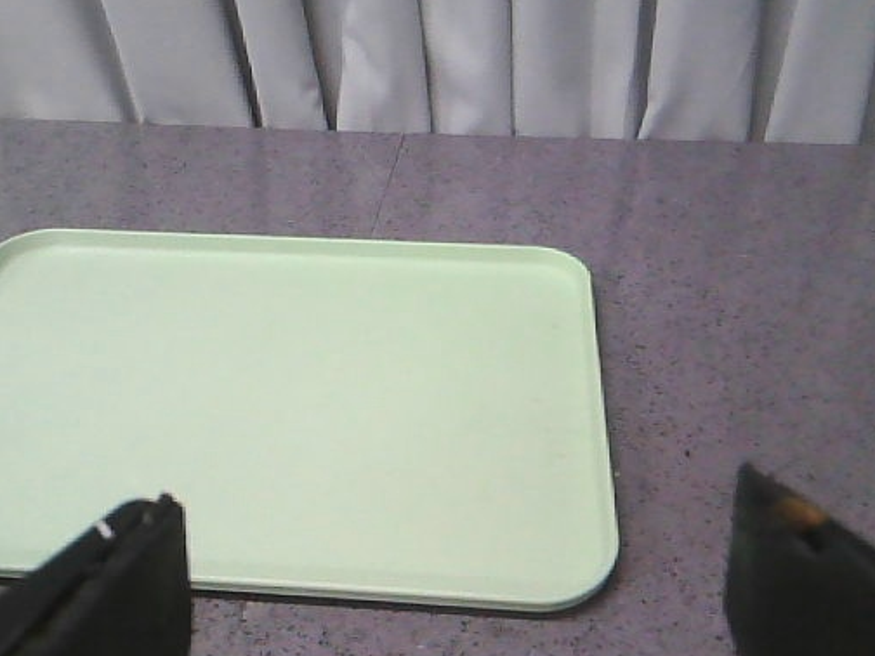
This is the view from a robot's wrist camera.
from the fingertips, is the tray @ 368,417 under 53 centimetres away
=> yes
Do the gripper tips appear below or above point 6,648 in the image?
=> above
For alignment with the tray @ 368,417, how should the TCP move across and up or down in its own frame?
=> left: 3.8 centimetres / down: 12.4 centimetres
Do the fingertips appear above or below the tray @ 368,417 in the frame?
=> below
